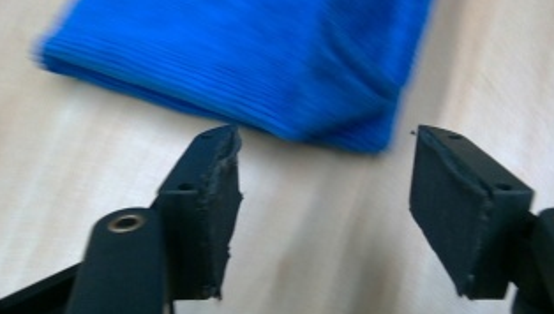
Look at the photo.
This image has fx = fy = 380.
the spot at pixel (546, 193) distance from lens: 12.5cm
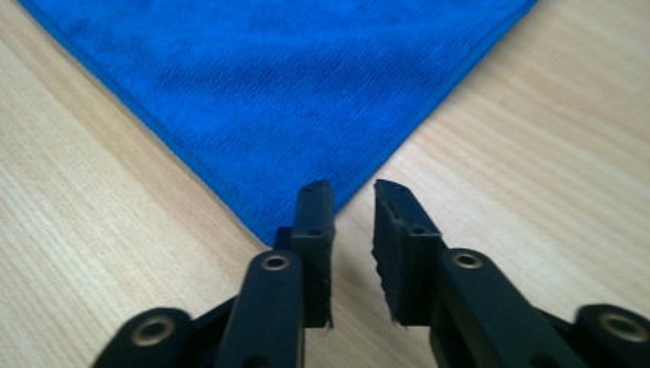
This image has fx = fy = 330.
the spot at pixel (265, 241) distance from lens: 11.0cm
